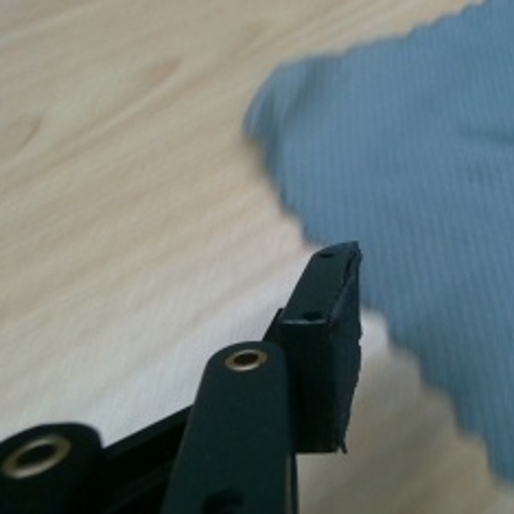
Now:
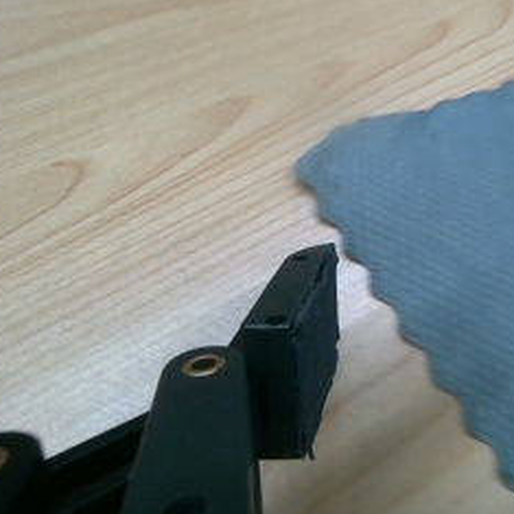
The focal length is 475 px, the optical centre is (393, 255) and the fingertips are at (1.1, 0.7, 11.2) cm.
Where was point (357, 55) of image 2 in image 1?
[276, 16]
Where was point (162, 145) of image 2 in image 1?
[104, 102]
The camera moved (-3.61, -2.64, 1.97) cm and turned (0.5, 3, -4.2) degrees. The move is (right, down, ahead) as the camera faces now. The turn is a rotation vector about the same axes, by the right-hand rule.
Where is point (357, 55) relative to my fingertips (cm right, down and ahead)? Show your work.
Match in image 1: (276, 16)
Lens distortion: small
Without the rotation = (276, 16) rotated by (-0.5, -3, 4.2) degrees = (268, 9)
Parallax in x = 268 - 357 = -89 px
Pixels from centre = 268 - 393 = -125 px
Depth = (focal length · move right - pixels from centre · move ahead) / parallax = (475 · (-3.61) - (-125) · 1.97) / (-89) = (-1714.75 - (-246.25)) / (-89) = -1468.5 / (-89) = 16.5 cm
Right of the camera = (x - centre x) · depth / focal length = (357 - 393) · 16.5 / 475 = -1.3 cm
Down from the camera = (y - centre y) · depth / focal length = (55 - 255) · 16.5 / 475 = -6.9 cm
Offset = (right, down, depth) - fingertips = (-1.3, -6.9, 16.5) - (1.1, 0.7, 11.2) = (-2.4, -7.6, 5.3) cm
Between the fingers? no
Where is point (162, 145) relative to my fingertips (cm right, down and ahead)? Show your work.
Match in image 1: (104, 102)
Lens distortion: small
Without the rotation = (104, 102) rotated by (-0.5, -3, 4.2) degrees = (82, 79)
Parallax in x = 82 - 162 = -80 px
Pixels from centre = 82 - 393 = -311 px
Depth = (focal length · move right - pixels from centre · move ahead) / parallax = (475 · (-3.61) - (-311) · 1.97) / (-80) = (-1714.75 - (-612.67)) / (-80) = -1102.08 / (-80) = 13.8 cm
Right of the camera = (x - centre x) · depth / focal length = (162 - 393) · 13.8 / 475 = -6.7 cm
Down from the camera = (y - centre y) · depth / focal length = (145 - 255) · 13.8 / 475 = -3.2 cm
Offset = (right, down, depth) - fingertips = (-6.7, -3.2, 13.8) - (1.1, 0.7, 11.2) = (-7.8, -3.9, 2.6) cm
Between the fingers? no
